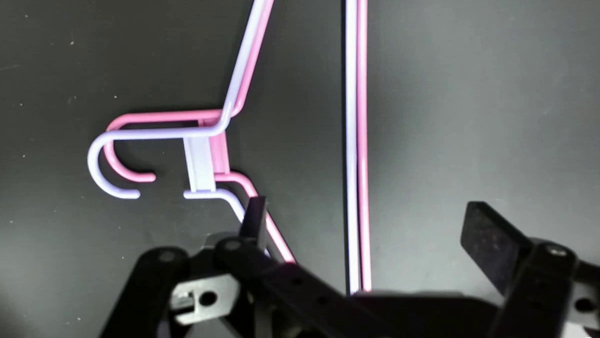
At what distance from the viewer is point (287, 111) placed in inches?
10.53

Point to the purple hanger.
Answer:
(351,139)

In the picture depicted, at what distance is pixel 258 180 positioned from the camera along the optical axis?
0.938 ft

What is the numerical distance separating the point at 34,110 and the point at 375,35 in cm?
25.8

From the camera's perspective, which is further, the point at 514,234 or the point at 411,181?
the point at 411,181

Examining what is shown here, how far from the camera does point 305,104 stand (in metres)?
0.265

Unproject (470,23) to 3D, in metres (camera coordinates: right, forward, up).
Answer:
(0.112, 0.243, 0.096)

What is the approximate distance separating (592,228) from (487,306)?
0.855ft

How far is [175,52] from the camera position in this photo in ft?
0.850

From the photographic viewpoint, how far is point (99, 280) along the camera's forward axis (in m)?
0.324

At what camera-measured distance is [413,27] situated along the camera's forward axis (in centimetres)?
24.6

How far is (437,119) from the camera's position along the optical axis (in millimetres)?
264

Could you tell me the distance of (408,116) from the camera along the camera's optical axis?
264 mm

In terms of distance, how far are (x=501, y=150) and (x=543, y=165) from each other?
0.034 metres

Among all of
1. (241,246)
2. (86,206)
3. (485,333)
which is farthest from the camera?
(86,206)

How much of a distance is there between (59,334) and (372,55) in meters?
0.375

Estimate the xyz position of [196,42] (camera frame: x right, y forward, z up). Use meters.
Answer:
(-0.072, 0.256, 0.088)

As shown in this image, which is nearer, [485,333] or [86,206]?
[485,333]
